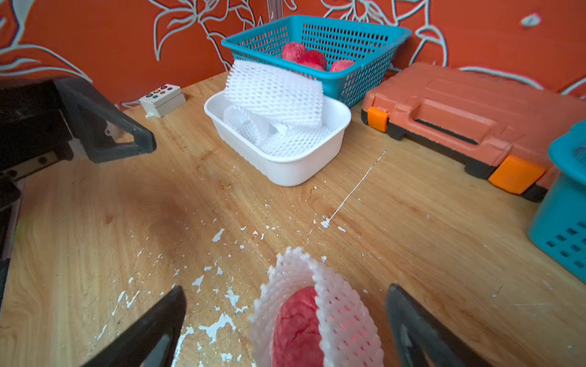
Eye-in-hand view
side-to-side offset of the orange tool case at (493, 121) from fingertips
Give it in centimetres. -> Close to 28.0 cm right.
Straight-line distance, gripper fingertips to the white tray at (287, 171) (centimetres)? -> roughly 19.4 cm
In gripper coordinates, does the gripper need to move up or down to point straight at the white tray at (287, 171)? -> The gripper should go down.
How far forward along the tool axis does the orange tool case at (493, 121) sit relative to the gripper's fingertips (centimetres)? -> Roughly 22.3 cm ahead of the tips.
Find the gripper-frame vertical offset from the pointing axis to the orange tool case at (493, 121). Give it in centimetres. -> Shift 2.8 cm up.
